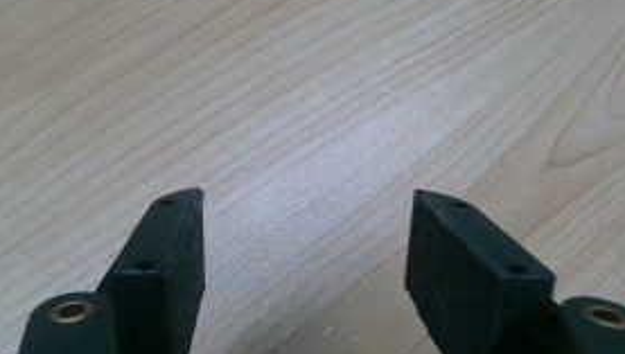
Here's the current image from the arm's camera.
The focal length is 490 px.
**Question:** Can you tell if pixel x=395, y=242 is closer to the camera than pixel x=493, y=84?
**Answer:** yes

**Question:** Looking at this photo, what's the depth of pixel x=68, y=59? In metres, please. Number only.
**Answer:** 0.173

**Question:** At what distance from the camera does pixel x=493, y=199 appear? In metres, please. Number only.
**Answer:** 0.154

